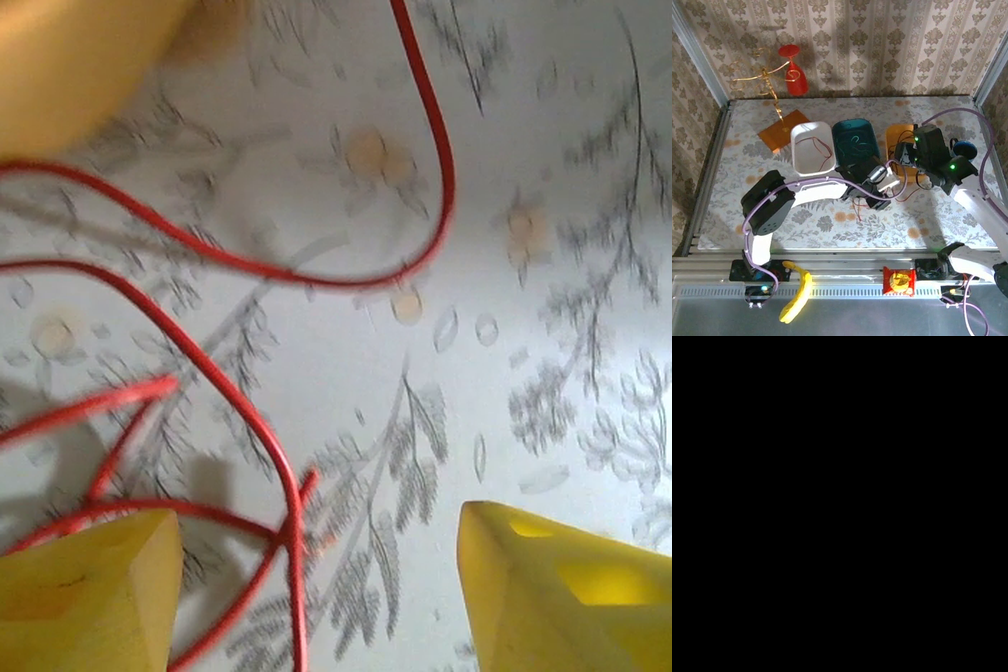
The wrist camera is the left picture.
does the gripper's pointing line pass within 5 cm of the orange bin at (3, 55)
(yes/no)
No.
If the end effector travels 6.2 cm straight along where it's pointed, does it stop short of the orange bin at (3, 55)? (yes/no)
No.
